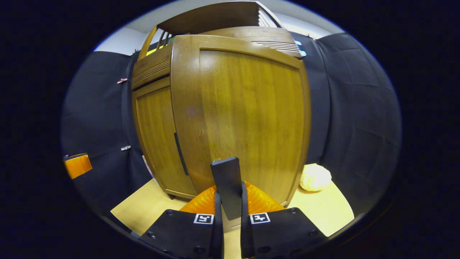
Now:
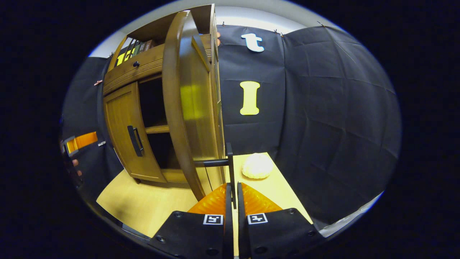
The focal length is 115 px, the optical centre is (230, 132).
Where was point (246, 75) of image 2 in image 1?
hidden
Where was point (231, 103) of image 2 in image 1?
hidden
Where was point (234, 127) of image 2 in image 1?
hidden
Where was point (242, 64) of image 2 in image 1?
hidden
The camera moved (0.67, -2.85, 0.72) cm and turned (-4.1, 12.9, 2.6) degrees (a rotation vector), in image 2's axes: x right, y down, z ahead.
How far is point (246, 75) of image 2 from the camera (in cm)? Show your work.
Match in image 1: hidden, so can't triangulate
Depth by eye ≈ 83.1 cm
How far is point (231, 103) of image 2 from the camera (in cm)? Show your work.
Match in image 1: hidden, so can't triangulate
Depth by eye ≈ 85.4 cm
